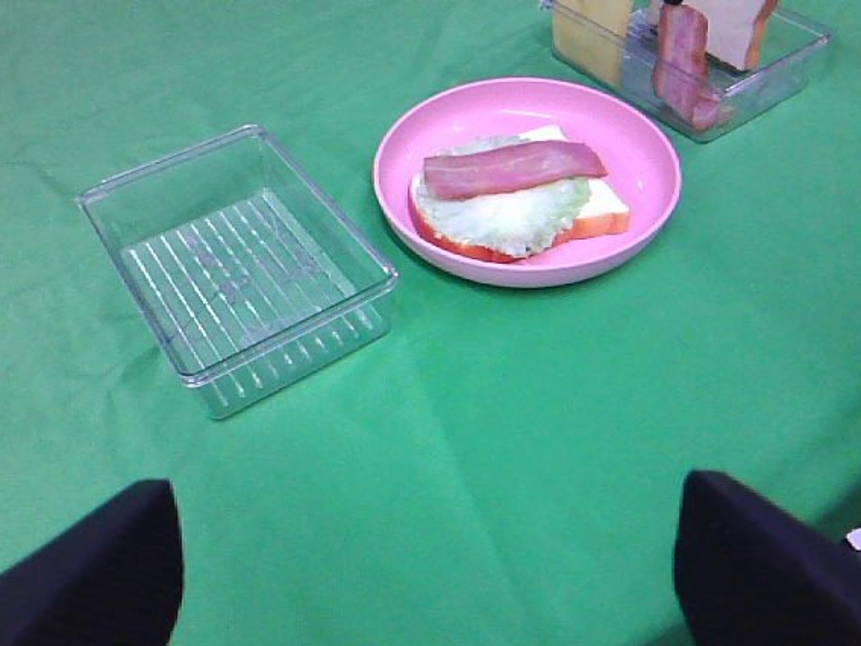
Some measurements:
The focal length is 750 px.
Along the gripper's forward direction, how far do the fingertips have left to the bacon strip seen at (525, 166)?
That'd be 42.2cm.

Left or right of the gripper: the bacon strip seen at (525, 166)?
It's right for the bacon strip seen at (525, 166).

